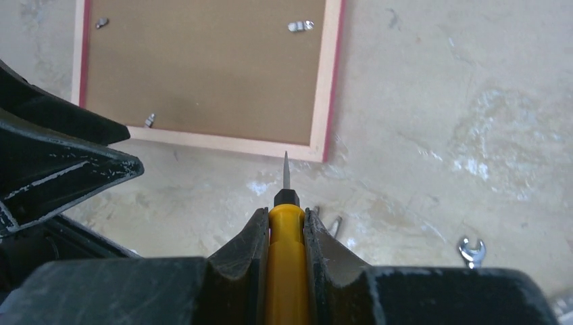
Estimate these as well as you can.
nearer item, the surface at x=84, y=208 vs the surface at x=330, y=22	surface at x=330, y=22
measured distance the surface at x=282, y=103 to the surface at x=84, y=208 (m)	0.317
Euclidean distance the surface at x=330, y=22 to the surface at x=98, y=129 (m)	0.230
